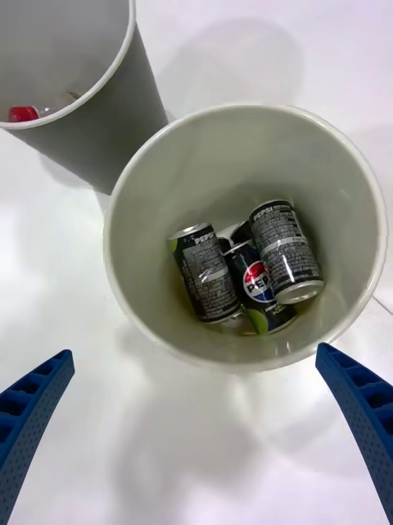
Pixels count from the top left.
Prompt: If this photo were cut into a left photo and a right photo, which one, right or left, would the red cap at (15, 113) mostly be missing from?
Response: right

Prompt: Suppose you stand behind the camera facing the same way. Which shoulder, left or right, is the red cap at (15, 113) closer to?
Response: left

